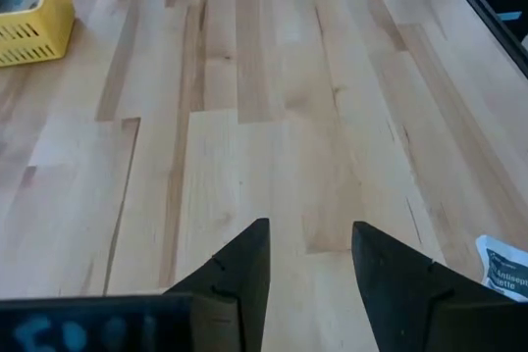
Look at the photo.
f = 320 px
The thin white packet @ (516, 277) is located 166 mm from the end effector's fingertips.
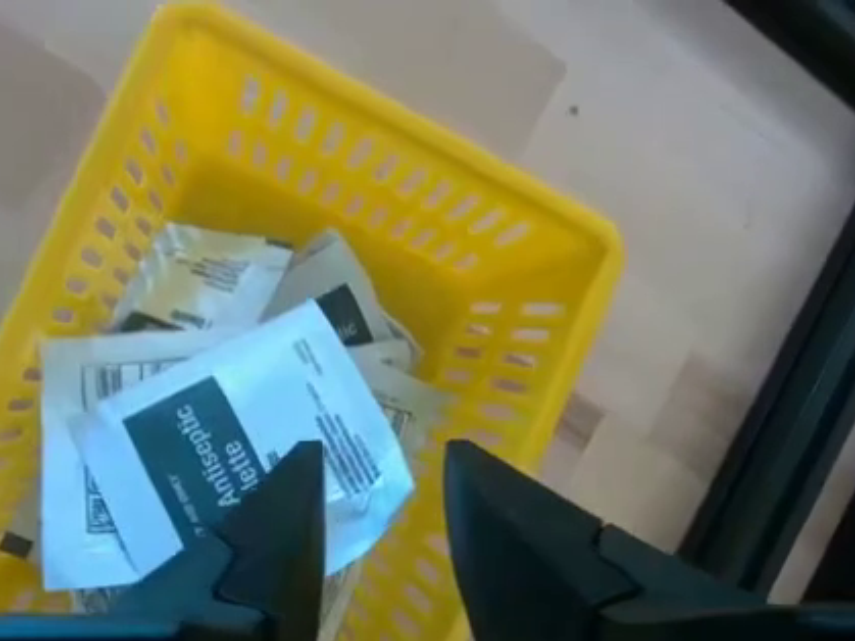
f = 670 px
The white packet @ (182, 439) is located 47 mm from the end effector's fingertips.
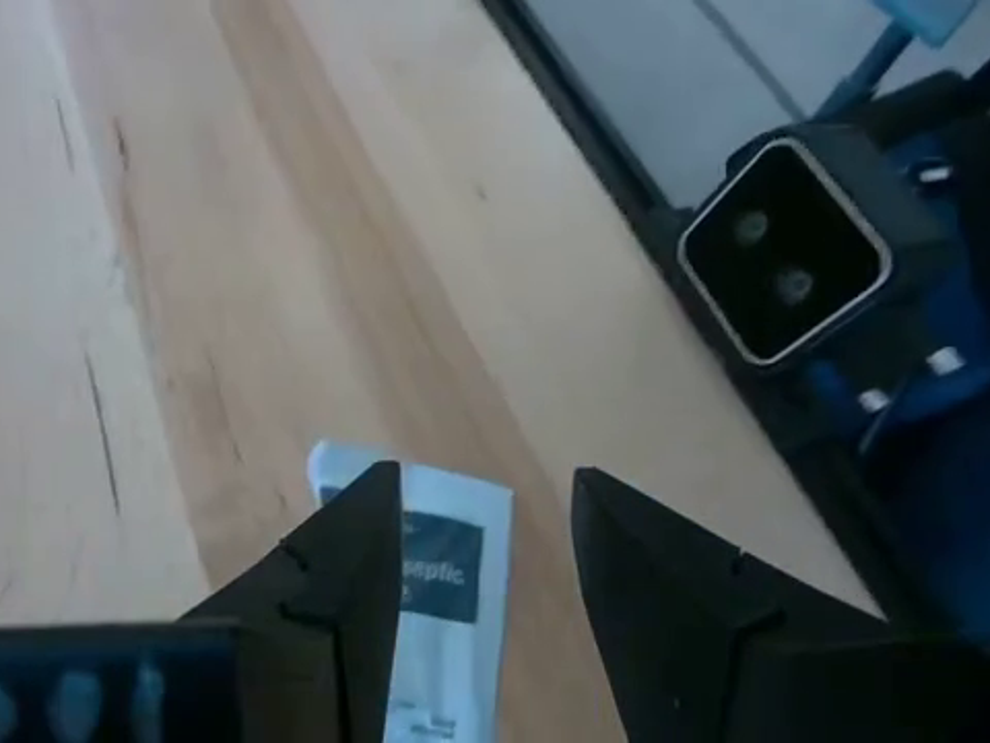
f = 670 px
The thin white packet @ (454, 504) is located 33 mm from the end effector's fingertips.
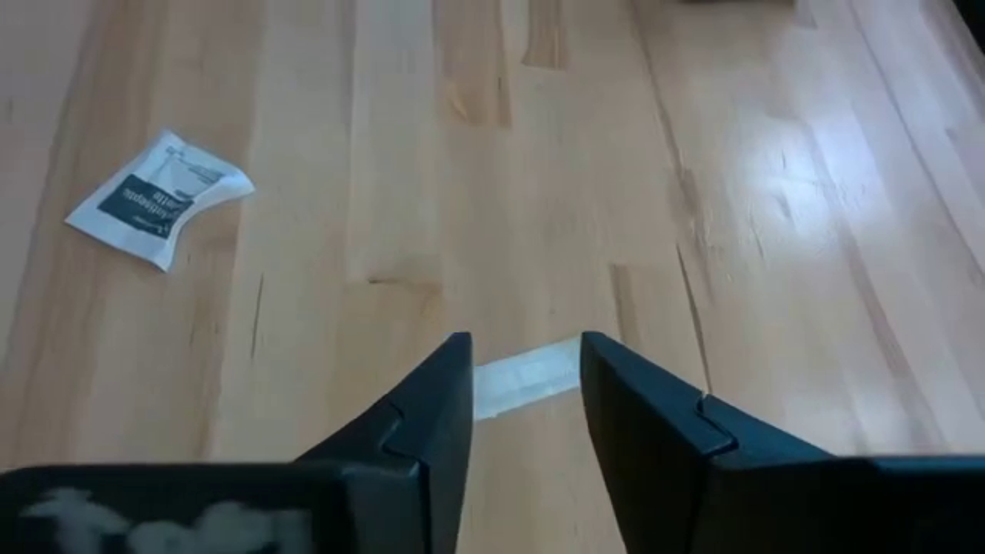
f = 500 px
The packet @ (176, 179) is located 193 mm from the end effector's fingertips.
